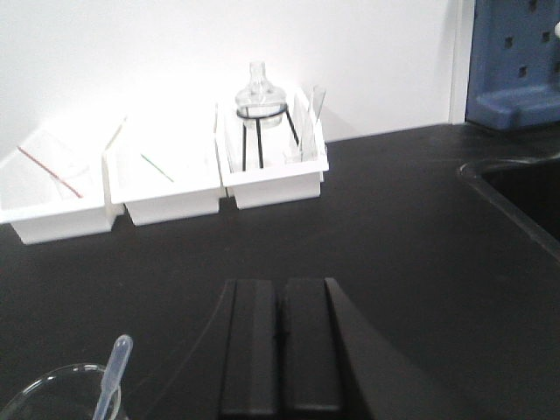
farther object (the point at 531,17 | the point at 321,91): point at 531,17
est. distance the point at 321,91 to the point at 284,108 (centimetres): 6.4
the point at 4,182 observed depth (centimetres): 60.1
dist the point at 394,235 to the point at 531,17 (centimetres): 48.3
